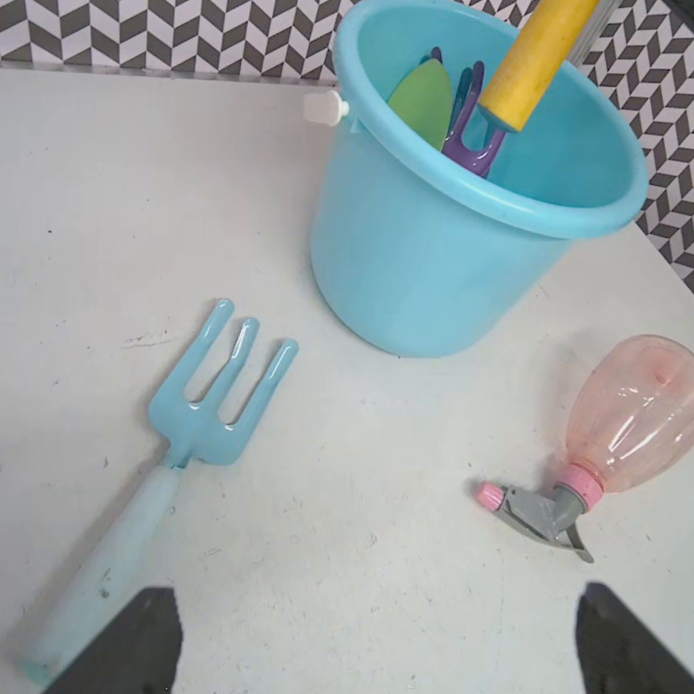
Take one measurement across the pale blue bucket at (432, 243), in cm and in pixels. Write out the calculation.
Real size ≈ 19.3 cm
Edges: (329, 165), (643, 203)
Apparent size = sqrt((643 - 329)^2 + (203 - 165)^2) = 316 px
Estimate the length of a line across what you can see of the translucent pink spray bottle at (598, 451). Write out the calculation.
Real size ≈ 18.3 cm
Edges: (527, 533), (687, 350)
Apparent size = sqrt((687 - 527)^2 + (533 - 350)^2) = 243 px
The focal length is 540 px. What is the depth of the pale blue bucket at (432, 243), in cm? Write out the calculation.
Depth = focal length * real size / apparent size = 540 * 19.3 / 316 = 33.0 cm
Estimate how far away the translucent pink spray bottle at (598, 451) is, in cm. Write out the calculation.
Depth = focal length * real size / apparent size = 540 * 18.3 / 243 = 40.7 cm
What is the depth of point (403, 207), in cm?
31.8
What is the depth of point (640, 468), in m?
0.387
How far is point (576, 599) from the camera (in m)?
0.361
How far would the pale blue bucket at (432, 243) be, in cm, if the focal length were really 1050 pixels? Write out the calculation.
Depth = focal length * real size / apparent size = 1050 * 19.3 / 316 = 64.1 cm
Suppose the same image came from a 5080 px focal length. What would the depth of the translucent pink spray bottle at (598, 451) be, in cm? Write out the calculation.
Depth = focal length * real size / apparent size = 5080 * 18.3 / 243 = 382.6 cm
